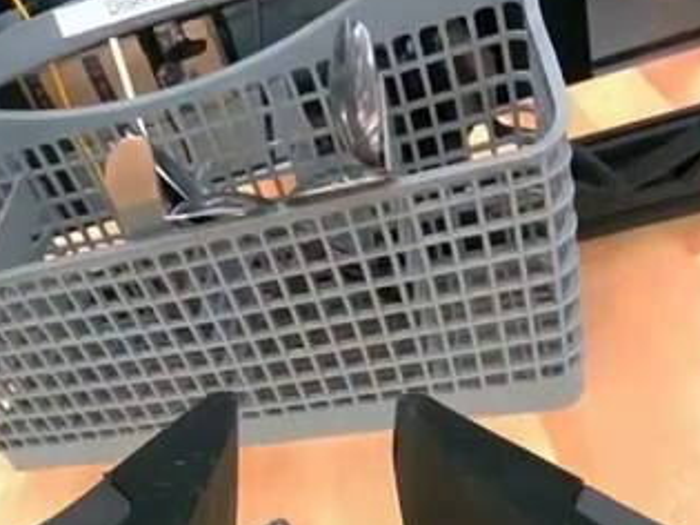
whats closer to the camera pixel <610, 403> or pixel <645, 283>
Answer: pixel <610, 403>
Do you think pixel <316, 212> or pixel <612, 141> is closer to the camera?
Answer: pixel <316, 212>
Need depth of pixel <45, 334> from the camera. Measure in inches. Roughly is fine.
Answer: 12 in
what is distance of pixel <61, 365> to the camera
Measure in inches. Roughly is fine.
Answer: 13 in
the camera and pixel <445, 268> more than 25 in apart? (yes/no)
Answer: no
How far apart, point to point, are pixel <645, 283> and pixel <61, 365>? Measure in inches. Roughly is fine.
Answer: 11 in
